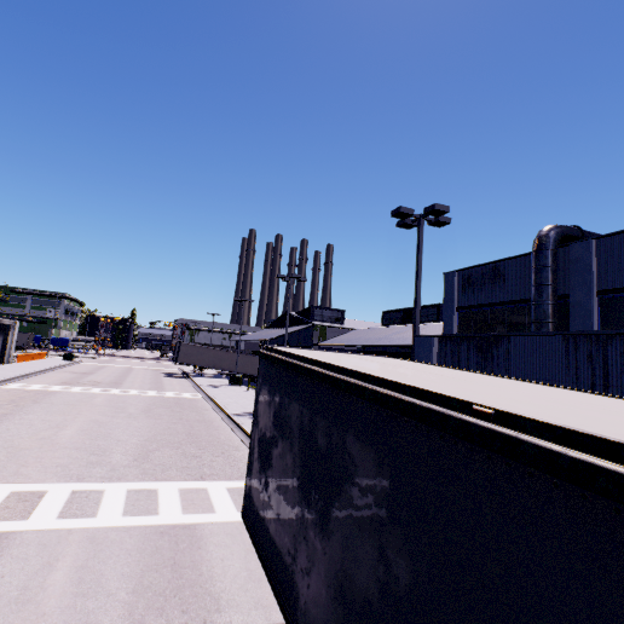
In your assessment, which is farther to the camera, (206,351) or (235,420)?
(206,351)

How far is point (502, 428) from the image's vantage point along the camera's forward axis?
2.12m

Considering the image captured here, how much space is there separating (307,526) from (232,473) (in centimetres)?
998

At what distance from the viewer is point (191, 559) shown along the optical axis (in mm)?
7599

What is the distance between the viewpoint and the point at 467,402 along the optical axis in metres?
2.30

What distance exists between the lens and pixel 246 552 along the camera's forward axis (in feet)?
26.7

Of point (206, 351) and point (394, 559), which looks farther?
point (206, 351)

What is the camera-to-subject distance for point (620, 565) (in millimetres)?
1565

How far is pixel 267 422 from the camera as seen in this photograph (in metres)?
5.75

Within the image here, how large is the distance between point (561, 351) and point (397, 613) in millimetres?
9155

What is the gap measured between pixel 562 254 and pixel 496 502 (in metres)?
20.2

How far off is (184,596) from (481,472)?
21.5ft

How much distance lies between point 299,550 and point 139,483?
8979 mm

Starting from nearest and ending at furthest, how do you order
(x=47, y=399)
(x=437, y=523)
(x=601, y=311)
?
(x=437, y=523)
(x=601, y=311)
(x=47, y=399)

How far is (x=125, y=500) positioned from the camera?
32.6ft

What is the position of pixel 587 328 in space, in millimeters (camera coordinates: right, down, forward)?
(11500, 678, 17294)

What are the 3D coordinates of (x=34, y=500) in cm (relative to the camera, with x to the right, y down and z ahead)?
(-694, 470, 927)

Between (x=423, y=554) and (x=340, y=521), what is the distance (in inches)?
44.4

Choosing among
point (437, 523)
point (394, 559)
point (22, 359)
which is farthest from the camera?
point (22, 359)

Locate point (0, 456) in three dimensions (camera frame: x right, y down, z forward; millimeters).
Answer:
(-10230, 4749, 12059)

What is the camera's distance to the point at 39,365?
1676 inches

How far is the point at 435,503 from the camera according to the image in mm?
2459

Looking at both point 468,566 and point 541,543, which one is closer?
point 541,543
